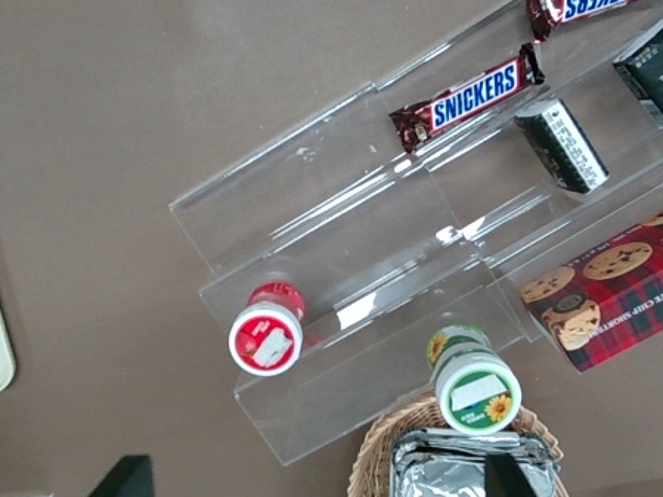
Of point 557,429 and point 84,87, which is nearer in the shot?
point 84,87

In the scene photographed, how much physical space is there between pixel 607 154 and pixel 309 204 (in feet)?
0.940

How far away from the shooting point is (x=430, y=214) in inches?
22.12

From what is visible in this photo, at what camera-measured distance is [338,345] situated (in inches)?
20.38

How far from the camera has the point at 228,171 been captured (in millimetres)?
557

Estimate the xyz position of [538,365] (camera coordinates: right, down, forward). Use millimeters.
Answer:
(214, 121, 593)

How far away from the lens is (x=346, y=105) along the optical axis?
1.778ft

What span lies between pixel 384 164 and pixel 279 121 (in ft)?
0.346

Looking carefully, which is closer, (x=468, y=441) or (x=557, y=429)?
(x=468, y=441)

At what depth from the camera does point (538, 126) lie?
17.40 inches

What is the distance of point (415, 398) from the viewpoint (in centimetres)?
56.5

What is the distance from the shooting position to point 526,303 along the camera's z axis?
0.473 metres

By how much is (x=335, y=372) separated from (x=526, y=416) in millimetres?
199

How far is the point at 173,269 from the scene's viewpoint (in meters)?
0.584

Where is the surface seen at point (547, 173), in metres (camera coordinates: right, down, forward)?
(0.202, -0.071, 0.540)

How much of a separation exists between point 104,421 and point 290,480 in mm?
206

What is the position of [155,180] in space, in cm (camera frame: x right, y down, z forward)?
(-16.5, -6.4, 56.5)

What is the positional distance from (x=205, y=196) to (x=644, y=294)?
0.382 meters

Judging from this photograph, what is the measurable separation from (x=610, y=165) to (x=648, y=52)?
0.140 meters

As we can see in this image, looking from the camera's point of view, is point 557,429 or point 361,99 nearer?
point 361,99

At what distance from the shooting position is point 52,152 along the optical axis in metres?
0.562
